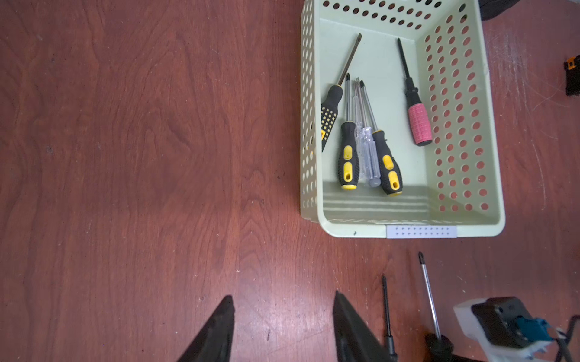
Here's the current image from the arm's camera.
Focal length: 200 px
Q: Judging by the camera image, is 'the gripper is not to the right of the black-and-yellow handle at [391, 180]' true or false?
A: true
Q: Would the black-and-yellow handle sit on the right once the photo is rotated through 180 degrees?
A: no
